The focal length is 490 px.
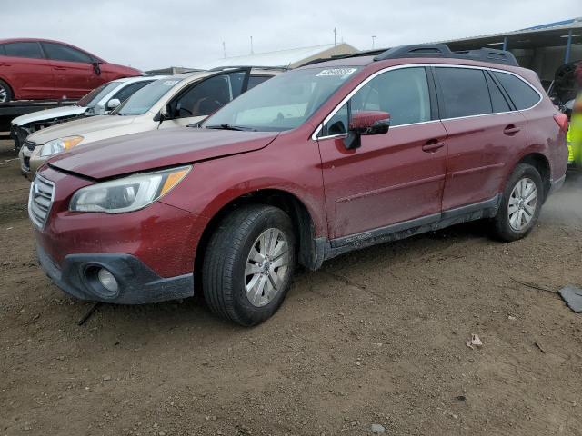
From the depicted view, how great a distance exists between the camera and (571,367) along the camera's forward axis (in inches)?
107

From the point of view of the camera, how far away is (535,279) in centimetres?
386

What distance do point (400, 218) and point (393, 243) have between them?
0.99m

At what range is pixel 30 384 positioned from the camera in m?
2.60

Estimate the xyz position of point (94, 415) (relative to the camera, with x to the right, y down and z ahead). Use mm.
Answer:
(-947, 952, 2350)

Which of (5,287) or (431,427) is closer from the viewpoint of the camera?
(431,427)

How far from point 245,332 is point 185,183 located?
40.3 inches

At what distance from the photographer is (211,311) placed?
3.05m

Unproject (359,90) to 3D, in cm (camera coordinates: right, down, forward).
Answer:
(49, -92, 350)

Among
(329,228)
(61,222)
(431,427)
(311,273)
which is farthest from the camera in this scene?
(311,273)

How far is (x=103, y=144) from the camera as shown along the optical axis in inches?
131

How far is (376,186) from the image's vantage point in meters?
3.49

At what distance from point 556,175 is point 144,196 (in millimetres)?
4194

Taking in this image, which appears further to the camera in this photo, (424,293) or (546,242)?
(546,242)

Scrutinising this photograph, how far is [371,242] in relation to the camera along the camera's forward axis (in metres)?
3.61

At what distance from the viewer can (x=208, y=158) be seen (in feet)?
9.31

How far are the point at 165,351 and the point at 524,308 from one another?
2.40m

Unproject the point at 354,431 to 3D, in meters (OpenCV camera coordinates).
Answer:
(0.29, 0.98, 2.24)

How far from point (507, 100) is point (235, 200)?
2995 millimetres

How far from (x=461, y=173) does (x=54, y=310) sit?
3294mm

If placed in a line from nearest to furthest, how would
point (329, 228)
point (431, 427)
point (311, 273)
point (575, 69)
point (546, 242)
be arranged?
1. point (431, 427)
2. point (329, 228)
3. point (311, 273)
4. point (546, 242)
5. point (575, 69)

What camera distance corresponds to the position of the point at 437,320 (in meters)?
3.21
